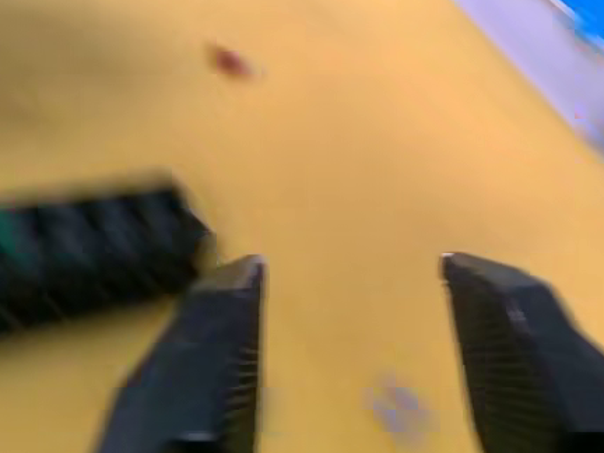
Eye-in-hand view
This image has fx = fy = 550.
Tell me the distance from the viewpoint to the spot at [118, 196].
Answer: 8.2 inches
Depth to the spot at [566, 6], please.
Answer: 16.6 inches
Now determine: the spot at [179, 203] or the spot at [582, 59], which is farther from the camera?
Answer: The spot at [582, 59]
